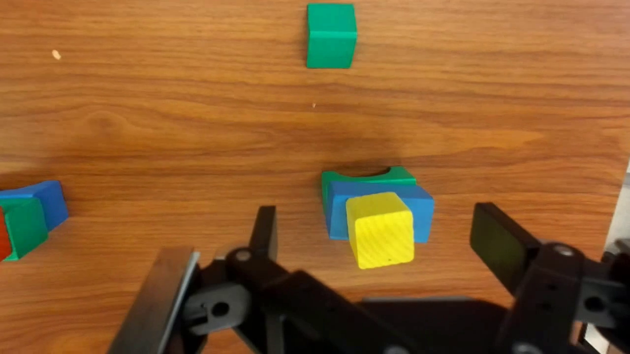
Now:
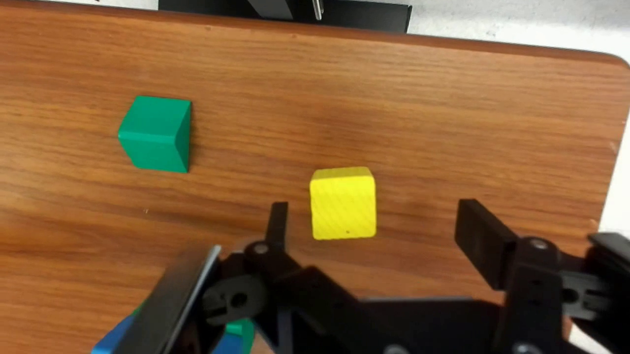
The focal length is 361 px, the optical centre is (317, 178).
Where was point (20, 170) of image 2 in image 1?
[202, 81]
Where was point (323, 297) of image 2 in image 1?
on the gripper
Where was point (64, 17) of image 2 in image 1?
out of view
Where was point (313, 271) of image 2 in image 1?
on the gripper
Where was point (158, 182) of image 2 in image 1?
[324, 79]
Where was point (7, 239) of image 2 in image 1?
[192, 144]
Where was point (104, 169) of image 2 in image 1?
[277, 72]
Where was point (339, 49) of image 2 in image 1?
out of view
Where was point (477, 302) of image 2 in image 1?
on the gripper
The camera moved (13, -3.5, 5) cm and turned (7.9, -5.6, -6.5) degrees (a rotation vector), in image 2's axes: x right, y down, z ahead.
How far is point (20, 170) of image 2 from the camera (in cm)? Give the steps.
Match in image 1: (202, 81)
Lens distortion: small
Without the rotation = (202, 81) rotated by (-7.9, 5.6, 6.5) degrees = (251, 125)
Parallax in x = 251 − 20 = 231 px
Pixels from centre = 251 − 317 = -66 px
Depth = (focal length × move right − pixels from centre × move ahead) ÷ parallax = (361 × 13 − (-66) × 5) ÷ 231 = (4693 − (-330)) ÷ 231 = 5023 ÷ 231 = 21.7 cm
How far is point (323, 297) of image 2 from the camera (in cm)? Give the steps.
Match in image 1: it moves with the camera, so can't triangulate
Depth ≈ 8.8 cm
